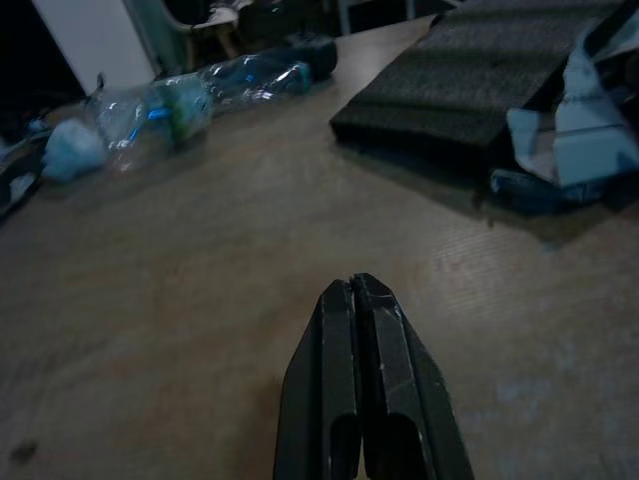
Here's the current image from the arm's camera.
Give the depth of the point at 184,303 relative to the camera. Approx. 0.207 metres.
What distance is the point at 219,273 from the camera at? Approx. 0.220 metres.
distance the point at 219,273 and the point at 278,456 Approx. 0.165 metres.
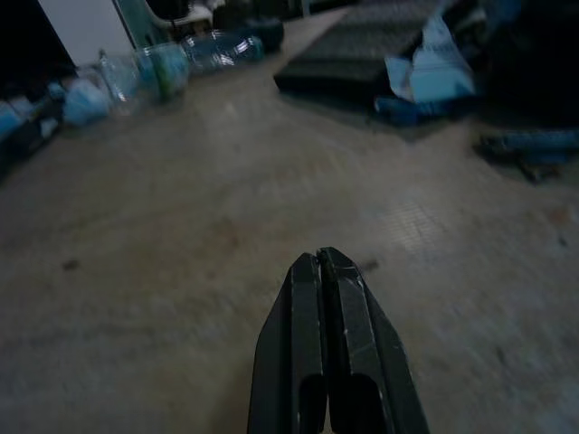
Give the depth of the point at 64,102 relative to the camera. Approx. 0.440 metres.
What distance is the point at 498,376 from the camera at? Approx. 0.131 metres.
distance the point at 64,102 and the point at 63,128 Approx. 0.040 metres.
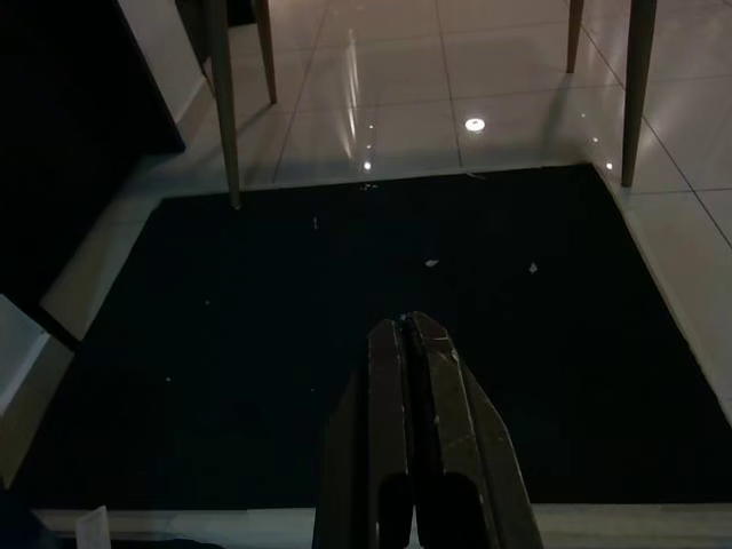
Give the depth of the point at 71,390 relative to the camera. Approx. 0.958 metres.
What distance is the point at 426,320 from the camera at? Approx. 0.101 metres.
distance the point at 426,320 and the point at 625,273 Approx. 1.007 metres.
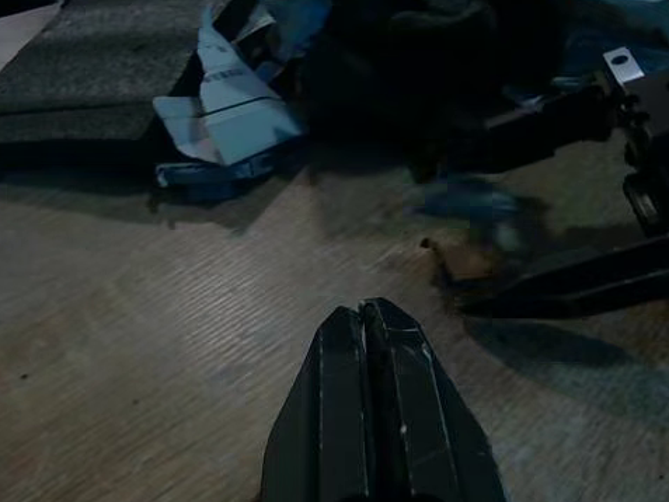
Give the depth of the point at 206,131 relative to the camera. Approx. 0.269 metres.
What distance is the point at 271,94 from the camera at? Approx. 0.284 metres.
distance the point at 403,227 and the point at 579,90 Approx. 0.083 metres.
